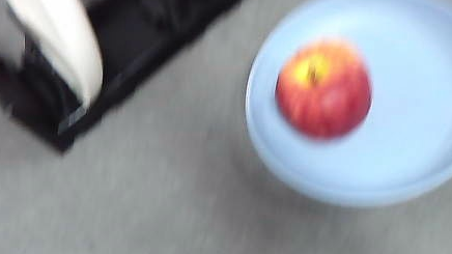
- Would it be wrong to call the apple the smaller one compared with the blue plate at (431,55)?
- No.
- Which would need a smaller patch of clear table to be put down, the apple or the blue plate at (431,55)?
- The apple.
- To hold on to the apple for as long as possible while panning, which way should the camera go, right or left?
- Right.
